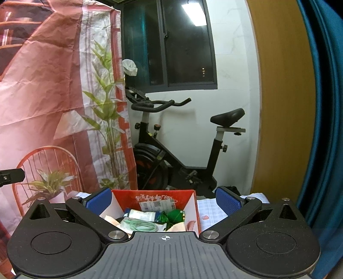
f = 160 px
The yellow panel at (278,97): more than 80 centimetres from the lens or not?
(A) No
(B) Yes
A
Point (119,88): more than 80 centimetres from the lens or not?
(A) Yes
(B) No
A
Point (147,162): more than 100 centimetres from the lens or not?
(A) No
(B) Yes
B
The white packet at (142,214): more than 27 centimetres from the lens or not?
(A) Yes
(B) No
A
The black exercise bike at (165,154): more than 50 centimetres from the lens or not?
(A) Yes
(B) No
A
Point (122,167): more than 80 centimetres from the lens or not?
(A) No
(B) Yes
B
